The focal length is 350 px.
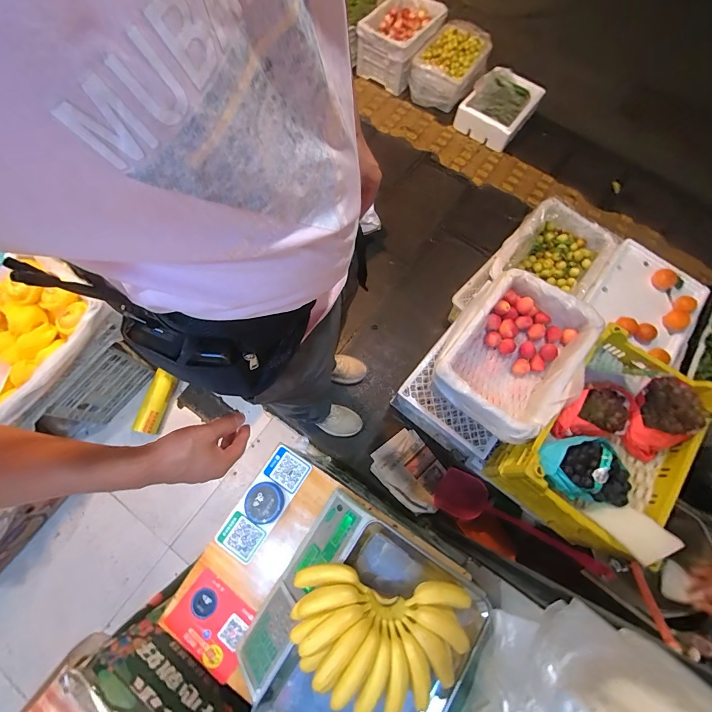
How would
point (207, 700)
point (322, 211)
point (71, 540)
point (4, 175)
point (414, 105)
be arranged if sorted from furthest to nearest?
point (414, 105) → point (71, 540) → point (207, 700) → point (322, 211) → point (4, 175)

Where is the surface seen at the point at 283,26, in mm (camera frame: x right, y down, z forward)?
(-41, -187, 198)

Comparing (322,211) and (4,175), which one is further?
(322,211)

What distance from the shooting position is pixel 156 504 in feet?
4.370

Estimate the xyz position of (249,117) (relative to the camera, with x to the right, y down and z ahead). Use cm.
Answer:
(-6.3, -14.2, 20.8)

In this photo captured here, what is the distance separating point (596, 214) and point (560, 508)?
163.7 cm

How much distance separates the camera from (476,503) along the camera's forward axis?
119.8 centimetres

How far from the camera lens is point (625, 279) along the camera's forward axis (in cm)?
111.3

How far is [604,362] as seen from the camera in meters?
0.912

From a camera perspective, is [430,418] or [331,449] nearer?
[430,418]

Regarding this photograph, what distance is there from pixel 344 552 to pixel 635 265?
1.197 metres

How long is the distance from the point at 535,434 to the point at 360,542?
0.461 m

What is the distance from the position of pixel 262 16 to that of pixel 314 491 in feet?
2.378

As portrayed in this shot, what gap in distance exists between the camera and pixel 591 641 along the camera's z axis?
26.5 centimetres

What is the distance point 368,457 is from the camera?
51.90 inches

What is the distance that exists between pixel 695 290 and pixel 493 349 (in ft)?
2.245

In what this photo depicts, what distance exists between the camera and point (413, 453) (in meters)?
1.335

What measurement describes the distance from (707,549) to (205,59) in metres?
1.504

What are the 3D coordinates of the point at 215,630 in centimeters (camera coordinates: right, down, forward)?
(-26.5, 51.8, 66.0)

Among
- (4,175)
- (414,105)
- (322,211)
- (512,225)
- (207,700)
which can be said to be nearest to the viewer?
(4,175)

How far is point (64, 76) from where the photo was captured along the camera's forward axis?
138 mm

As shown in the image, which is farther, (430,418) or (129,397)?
(129,397)

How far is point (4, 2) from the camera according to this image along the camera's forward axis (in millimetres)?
118
